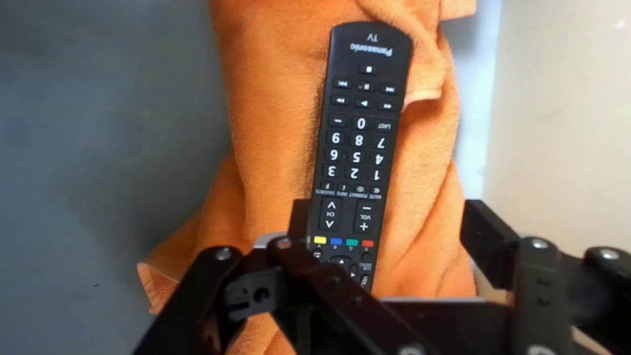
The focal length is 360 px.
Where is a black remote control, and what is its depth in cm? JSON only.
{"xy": [362, 148], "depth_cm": 22.4}
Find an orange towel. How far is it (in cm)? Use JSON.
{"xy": [266, 124], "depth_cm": 20.3}
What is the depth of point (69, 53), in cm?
24.1
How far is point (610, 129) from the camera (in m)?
0.166
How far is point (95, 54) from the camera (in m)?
0.243
